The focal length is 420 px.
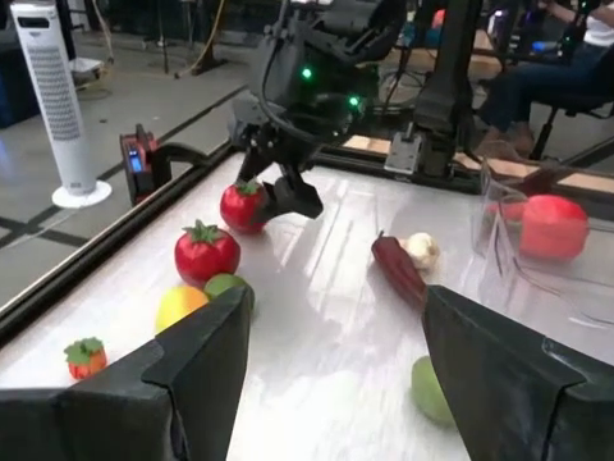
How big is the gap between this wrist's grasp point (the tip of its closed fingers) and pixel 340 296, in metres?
0.365

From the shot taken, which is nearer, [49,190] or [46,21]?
[46,21]

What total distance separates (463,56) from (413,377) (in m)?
0.469

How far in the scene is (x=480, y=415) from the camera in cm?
7.9

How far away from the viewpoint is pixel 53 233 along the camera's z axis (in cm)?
193.6

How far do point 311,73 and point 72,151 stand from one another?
2099 mm

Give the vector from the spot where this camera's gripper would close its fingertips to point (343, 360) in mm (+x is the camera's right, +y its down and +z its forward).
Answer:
(27, 104, 285)

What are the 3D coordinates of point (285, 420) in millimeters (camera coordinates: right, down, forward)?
(-18, 157, 339)

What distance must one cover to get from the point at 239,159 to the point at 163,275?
0.336 m

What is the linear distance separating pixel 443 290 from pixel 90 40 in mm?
6080

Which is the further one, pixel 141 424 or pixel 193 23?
pixel 193 23

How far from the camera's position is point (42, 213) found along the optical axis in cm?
207.9

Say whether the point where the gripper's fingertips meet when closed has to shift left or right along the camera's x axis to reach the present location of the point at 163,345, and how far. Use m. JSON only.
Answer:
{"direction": "left", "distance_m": 0.033}

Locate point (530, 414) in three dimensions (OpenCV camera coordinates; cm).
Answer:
(3.5, 2.9, 6.5)

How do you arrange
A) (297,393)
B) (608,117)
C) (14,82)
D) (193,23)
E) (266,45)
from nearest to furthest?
(297,393), (266,45), (14,82), (608,117), (193,23)

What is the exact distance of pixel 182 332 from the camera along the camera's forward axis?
77mm

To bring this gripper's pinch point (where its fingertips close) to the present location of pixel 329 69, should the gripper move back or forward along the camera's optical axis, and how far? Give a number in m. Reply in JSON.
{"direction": "forward", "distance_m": 0.282}

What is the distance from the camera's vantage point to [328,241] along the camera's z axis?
55.9 centimetres

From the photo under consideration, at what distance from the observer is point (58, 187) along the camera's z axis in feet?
7.544

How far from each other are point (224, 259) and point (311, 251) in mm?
137

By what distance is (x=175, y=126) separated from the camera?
3181 millimetres

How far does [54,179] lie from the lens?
2383mm

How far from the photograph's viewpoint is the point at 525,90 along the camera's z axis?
2088 mm

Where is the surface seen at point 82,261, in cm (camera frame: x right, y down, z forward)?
(-25.7, 3.6, 46.6)

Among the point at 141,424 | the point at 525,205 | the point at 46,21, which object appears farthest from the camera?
the point at 46,21

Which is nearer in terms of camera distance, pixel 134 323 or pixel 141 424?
pixel 141 424

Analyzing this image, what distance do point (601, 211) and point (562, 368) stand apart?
0.743 metres
